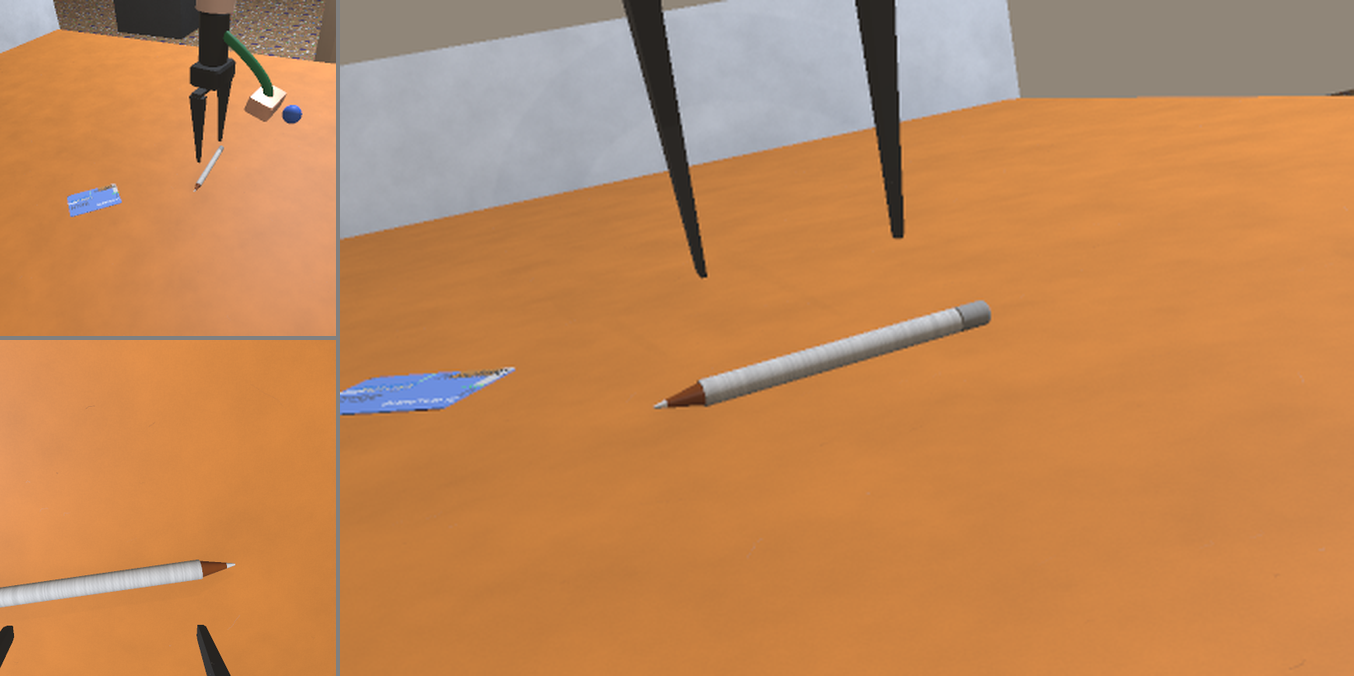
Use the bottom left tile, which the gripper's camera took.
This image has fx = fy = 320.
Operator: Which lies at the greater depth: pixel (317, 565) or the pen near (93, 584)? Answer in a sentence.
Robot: Given pixel (317, 565) and the pen near (93, 584), the farther one from the lens is pixel (317, 565).
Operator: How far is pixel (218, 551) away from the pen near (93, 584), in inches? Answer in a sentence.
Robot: The distance of pixel (218, 551) from the pen near (93, 584) is about 2.7 inches.
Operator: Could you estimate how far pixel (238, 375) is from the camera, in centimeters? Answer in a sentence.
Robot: The camera sees pixel (238, 375) at a depth of 14.6 centimeters.
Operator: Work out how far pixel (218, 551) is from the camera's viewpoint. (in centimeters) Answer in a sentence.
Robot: Measured from the camera, pixel (218, 551) is 17.3 centimeters away.
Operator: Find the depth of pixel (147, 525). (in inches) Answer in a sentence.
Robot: The distance between the lens and pixel (147, 525) is 6.4 inches.
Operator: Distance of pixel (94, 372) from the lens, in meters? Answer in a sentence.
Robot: Relative to the camera, pixel (94, 372) sits at a depth of 0.137 meters.
